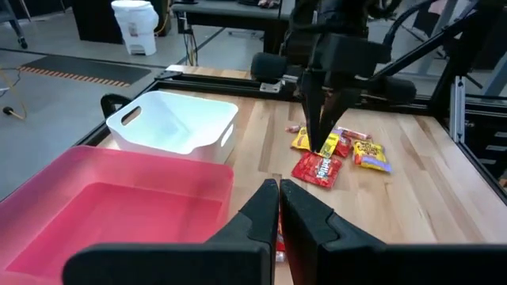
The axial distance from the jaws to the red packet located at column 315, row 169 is 13 inches.
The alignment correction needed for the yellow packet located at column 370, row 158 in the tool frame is 8 inches right and 5 inches down.
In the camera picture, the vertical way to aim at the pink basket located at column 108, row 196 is down.
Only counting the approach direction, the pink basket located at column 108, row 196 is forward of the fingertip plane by 10 inches.
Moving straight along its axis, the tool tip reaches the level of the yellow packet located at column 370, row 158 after 13 inches.
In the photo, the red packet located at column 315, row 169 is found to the right of the gripper.
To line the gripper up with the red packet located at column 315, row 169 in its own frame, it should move 4 inches right and 6 inches down.
